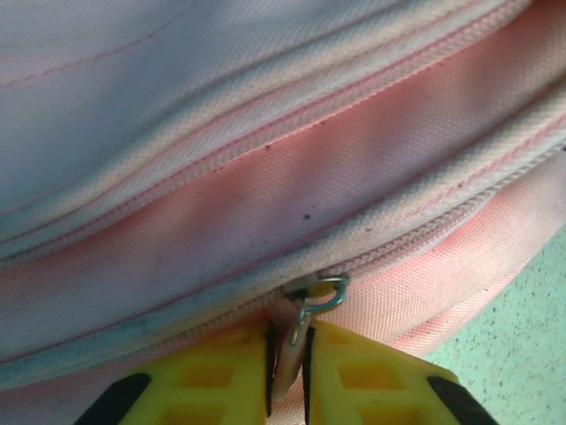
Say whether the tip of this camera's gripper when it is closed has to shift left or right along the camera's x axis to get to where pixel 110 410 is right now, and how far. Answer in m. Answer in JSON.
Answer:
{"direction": "left", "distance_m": 0.028}

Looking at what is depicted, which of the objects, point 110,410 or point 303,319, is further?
point 303,319

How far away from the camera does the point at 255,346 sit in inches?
2.89

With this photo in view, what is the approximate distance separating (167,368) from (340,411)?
0.033 m

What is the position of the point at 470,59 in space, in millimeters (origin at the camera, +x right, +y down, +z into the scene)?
(45, -37, 82)

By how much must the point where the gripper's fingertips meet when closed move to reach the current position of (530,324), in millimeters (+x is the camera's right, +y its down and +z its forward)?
(209, 61, 196)

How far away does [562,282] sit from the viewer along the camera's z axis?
0.311 meters

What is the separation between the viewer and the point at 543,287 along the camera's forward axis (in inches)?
11.86

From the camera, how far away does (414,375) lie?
0.063 m

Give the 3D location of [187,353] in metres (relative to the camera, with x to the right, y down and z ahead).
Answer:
(-0.020, 0.029, 0.071)

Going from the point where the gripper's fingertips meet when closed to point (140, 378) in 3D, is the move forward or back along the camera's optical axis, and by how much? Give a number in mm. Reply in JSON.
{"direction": "back", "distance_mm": 31}

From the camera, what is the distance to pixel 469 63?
8.2 cm

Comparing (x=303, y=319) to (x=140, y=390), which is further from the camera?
(x=303, y=319)

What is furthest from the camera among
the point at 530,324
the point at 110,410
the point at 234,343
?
the point at 530,324

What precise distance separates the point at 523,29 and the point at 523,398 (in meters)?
0.313

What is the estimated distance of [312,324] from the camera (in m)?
0.085

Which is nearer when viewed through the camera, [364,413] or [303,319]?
[364,413]

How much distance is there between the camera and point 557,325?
0.302 meters

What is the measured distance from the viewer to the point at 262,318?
0.083 meters

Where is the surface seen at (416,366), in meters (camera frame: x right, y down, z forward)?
(0.025, 0.029, 0.065)

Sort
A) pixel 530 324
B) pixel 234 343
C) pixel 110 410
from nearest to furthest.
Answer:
pixel 110 410
pixel 234 343
pixel 530 324

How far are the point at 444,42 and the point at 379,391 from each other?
74 millimetres

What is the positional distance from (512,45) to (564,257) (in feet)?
1.076

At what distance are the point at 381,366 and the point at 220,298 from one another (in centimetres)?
3.7

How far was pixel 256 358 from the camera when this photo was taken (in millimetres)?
70

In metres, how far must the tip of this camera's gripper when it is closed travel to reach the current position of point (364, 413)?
0.039
